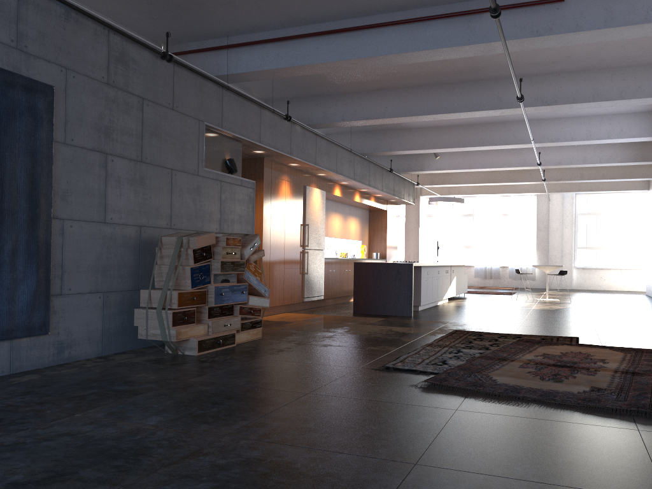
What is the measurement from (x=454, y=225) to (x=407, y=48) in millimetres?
17390

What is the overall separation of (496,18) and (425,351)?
336cm

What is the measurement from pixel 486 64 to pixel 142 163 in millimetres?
5231

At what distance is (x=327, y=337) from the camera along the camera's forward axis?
23.9ft

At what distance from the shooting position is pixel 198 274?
19.6 feet

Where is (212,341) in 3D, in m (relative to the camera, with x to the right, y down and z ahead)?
(-1.47, 0.90, 6.01)

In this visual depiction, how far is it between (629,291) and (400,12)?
59.1 ft

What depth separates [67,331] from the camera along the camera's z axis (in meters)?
5.24

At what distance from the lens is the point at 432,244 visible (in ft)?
79.1

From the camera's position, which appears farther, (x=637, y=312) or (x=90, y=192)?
(x=637, y=312)

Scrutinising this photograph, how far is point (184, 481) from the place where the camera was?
2.51 m

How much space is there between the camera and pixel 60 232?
16.9 feet

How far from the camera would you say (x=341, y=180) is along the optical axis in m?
12.2

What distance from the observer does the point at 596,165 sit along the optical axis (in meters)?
14.1

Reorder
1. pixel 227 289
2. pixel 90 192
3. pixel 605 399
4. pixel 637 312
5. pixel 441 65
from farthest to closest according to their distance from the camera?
pixel 637 312 > pixel 441 65 > pixel 227 289 > pixel 90 192 > pixel 605 399

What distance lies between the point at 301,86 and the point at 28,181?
5.71 metres

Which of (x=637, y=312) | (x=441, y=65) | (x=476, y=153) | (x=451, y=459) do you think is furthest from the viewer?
(x=476, y=153)

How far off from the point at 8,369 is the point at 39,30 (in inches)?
115

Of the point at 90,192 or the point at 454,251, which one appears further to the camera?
the point at 454,251

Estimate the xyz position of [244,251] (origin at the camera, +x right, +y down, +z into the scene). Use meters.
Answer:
(-1.24, -0.06, 6.64)

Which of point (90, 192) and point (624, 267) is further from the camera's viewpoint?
point (624, 267)

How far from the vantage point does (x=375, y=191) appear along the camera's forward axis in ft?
46.3

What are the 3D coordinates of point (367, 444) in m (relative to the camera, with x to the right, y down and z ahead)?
(0.09, 1.02, 3.07)
